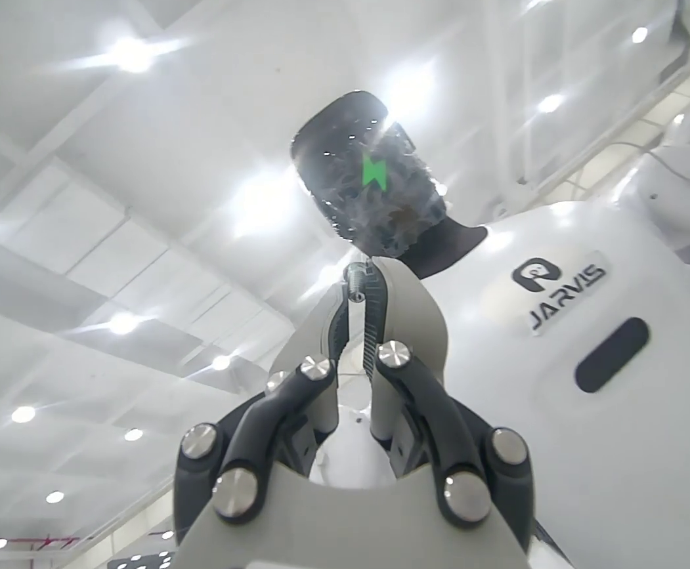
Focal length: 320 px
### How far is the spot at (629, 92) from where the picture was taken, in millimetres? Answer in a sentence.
The distance between the lens and the spot at (629, 92) is 4542 mm.

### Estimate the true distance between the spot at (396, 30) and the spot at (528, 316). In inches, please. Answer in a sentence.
The spot at (528, 316) lies at a distance from the spot at (396, 30) of about 163.8 in.

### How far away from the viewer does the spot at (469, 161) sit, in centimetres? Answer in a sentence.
The spot at (469, 161) sits 488.4 cm from the camera.

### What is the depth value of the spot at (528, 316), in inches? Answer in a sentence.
The camera is separated from the spot at (528, 316) by 9.2 in.

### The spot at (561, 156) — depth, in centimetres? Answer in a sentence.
The spot at (561, 156) appears at a camera distance of 528.0 cm.

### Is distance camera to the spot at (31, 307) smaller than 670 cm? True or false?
True

